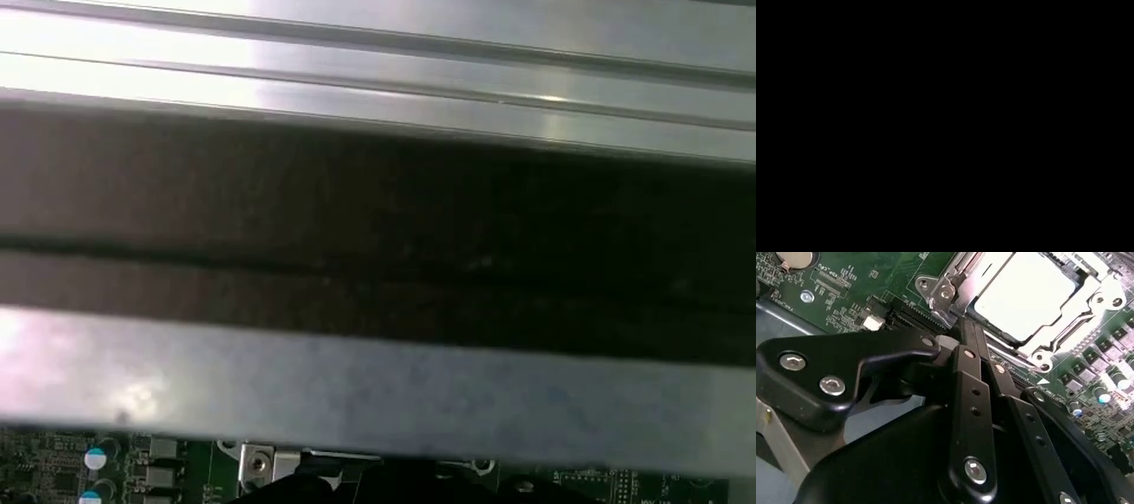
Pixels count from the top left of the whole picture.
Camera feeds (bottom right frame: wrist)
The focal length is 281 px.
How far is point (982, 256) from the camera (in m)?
0.14
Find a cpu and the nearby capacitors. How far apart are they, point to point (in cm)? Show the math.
Cpu: pixel (1025, 291), depth ≈ 14.7 cm
Nearby capacitors: pixel (1116, 377), depth ≈ 17.9 cm
Offset in the image plane ≈ 8.3 cm
Depth offset = 17.9 - 14.7 = 3.2 cm
Straight-line distance = sqrt(offset in the image plane^2 + depth offset^2) = sqrt(8.3^2 + 3.2^2) = 8.9 cm
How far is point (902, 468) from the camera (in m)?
0.06
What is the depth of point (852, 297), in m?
0.16
